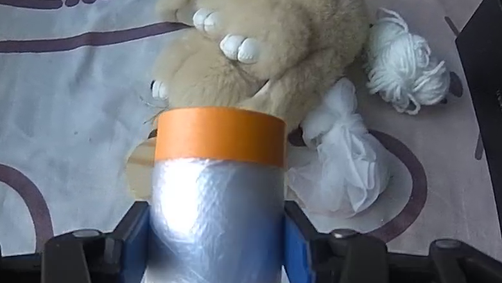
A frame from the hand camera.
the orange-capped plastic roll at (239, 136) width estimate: 15 millimetres
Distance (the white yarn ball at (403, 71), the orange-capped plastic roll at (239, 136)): 207 millimetres
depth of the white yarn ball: 301 millimetres
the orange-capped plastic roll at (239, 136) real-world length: 38 millimetres
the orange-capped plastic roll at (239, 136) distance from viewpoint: 133 millimetres
